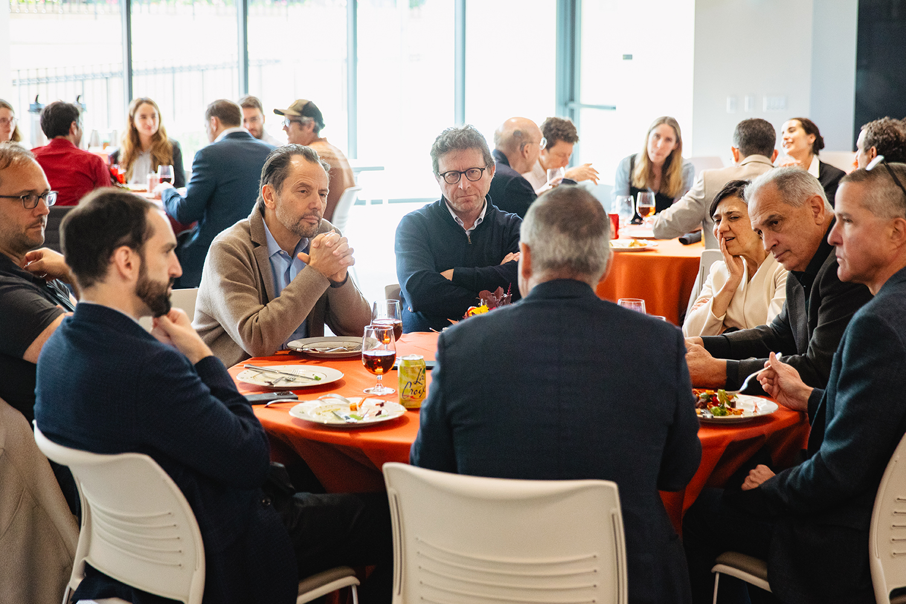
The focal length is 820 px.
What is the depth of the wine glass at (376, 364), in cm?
215.2
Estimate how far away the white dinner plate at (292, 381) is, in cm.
235.0
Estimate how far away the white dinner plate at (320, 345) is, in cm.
270.9
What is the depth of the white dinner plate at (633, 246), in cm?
469.9
